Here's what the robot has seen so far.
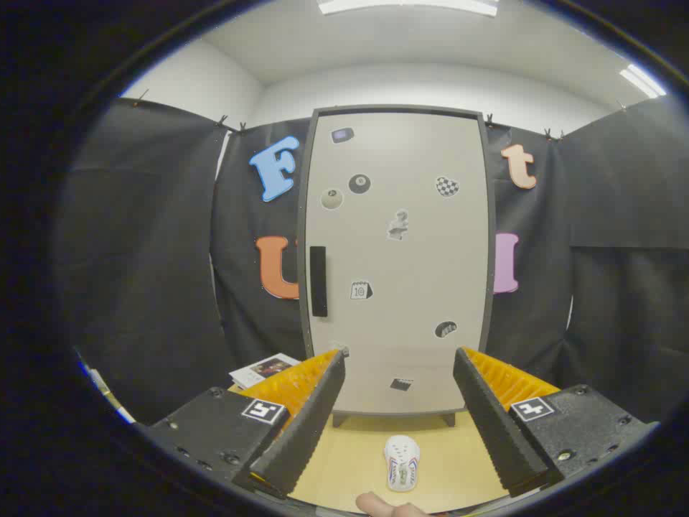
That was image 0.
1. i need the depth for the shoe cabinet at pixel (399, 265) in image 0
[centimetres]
43.0 cm
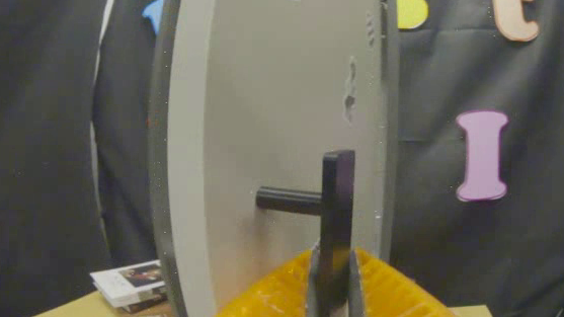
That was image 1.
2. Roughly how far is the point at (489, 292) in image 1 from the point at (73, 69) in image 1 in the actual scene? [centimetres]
168.1 cm
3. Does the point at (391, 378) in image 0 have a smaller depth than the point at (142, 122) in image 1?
yep
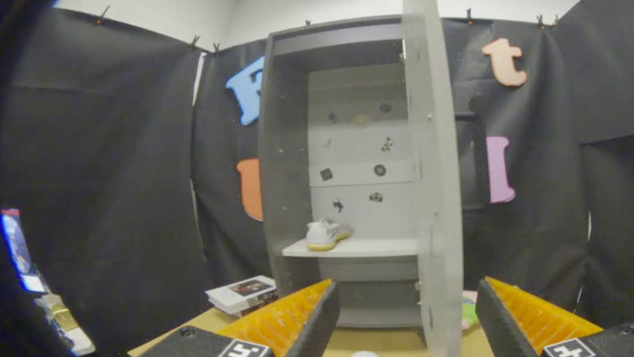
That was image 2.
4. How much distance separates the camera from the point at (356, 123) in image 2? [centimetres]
85.8 cm
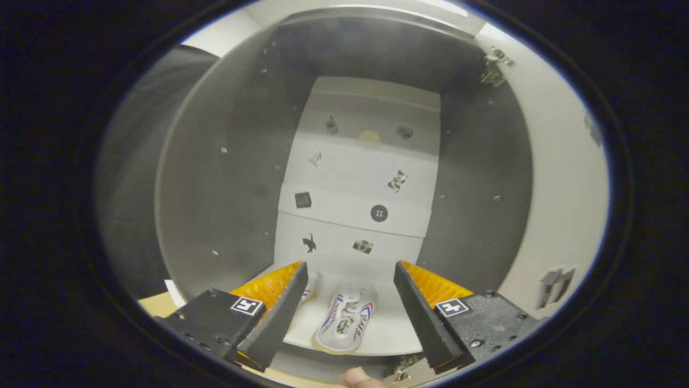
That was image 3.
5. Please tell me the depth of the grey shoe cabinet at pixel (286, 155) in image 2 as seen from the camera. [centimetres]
76.4 cm
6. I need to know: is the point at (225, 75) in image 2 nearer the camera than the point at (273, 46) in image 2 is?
nope
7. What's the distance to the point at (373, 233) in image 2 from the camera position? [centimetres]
81.1 cm
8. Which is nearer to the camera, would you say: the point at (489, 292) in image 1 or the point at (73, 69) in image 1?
the point at (489, 292) in image 1
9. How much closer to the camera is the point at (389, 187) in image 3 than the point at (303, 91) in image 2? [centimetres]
51.8 cm
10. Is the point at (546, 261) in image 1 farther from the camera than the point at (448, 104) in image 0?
nope
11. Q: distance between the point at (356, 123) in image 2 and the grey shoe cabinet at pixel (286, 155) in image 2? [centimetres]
26.3 cm
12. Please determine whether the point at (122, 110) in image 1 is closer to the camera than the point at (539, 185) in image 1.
nope
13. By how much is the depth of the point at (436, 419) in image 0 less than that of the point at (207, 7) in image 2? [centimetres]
100.8 cm
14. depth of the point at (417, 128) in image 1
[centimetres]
88.5 cm
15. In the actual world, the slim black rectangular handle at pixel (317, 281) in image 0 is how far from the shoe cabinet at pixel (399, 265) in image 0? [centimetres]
16.4 cm
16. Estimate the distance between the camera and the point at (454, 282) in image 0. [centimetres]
41.0 cm
